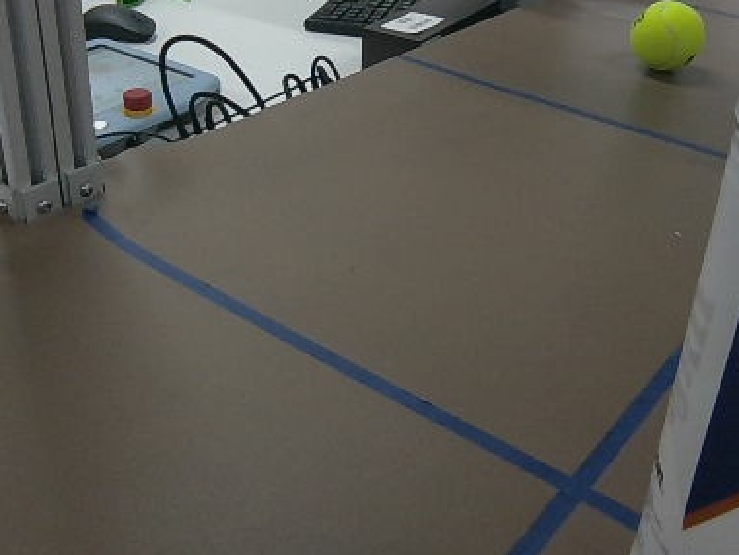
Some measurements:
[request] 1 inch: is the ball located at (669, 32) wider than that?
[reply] Yes.
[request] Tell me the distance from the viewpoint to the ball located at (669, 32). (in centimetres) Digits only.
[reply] 85.1
